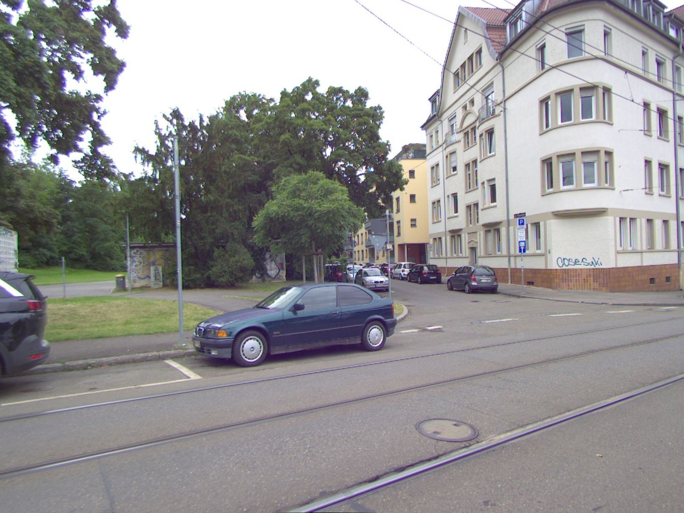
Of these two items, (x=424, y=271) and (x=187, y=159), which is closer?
(x=187, y=159)

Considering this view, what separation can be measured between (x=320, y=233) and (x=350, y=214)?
1.70 meters

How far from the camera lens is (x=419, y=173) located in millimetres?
50443

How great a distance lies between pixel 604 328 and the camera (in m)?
10.3

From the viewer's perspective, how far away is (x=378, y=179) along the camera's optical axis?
24585mm

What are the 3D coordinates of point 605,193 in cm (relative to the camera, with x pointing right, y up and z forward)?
(1392, 320, 2282)

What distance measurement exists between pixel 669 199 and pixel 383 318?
2775 centimetres

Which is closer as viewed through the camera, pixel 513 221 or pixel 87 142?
pixel 87 142

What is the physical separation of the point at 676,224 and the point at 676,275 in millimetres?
3464

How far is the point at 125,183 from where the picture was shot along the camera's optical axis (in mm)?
21867

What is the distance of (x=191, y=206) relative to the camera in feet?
73.1

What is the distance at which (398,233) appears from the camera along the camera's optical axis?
168 ft

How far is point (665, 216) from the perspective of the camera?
27.1 meters

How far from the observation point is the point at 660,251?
26680 mm

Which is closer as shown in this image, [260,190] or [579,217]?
[579,217]

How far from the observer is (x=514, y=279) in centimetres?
2701

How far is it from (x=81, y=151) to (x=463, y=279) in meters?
20.0

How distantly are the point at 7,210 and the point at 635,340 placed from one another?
37340 millimetres

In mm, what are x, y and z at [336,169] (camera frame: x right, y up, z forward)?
(-407, 5698, 28828)

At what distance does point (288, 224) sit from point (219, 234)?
967 cm

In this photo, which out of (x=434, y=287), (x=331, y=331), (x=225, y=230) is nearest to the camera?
(x=331, y=331)

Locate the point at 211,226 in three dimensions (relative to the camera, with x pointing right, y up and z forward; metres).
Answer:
(-7.07, 1.53, 22.54)

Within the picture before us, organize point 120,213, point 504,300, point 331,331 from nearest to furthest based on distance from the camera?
1. point 331,331
2. point 504,300
3. point 120,213
